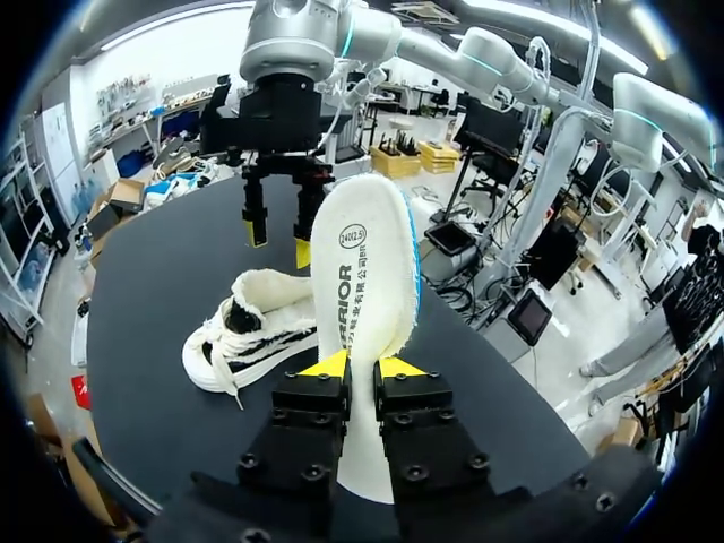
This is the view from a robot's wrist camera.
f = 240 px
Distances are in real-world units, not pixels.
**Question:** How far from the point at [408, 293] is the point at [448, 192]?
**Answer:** 249.8cm.

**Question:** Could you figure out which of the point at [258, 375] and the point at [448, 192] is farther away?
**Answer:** The point at [448, 192].

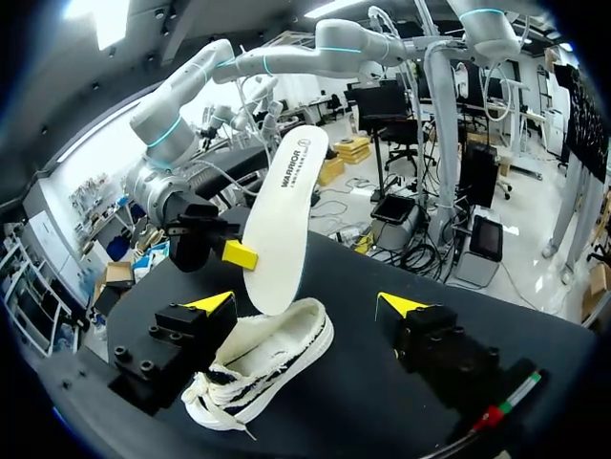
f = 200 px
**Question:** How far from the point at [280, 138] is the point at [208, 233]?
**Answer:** 184.8cm.

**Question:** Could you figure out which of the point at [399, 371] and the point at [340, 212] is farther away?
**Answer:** The point at [340, 212].

